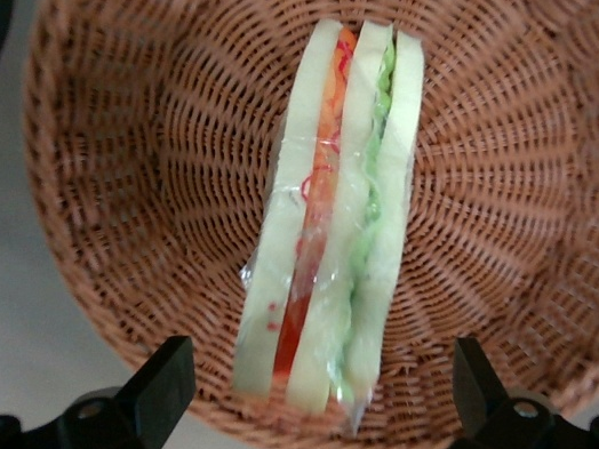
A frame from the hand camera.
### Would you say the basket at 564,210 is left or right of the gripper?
Should be right.

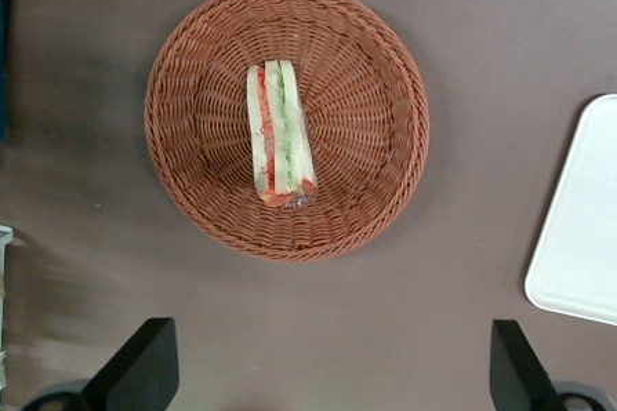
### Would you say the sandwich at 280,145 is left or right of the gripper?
Should be left.

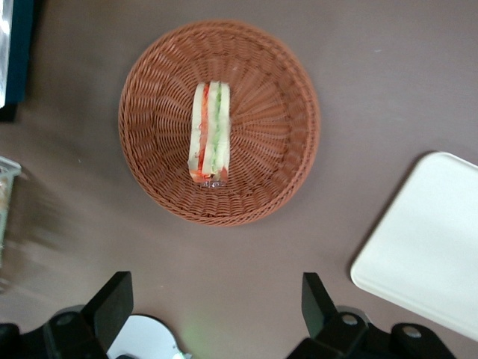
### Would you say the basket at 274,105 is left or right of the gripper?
Should be right.

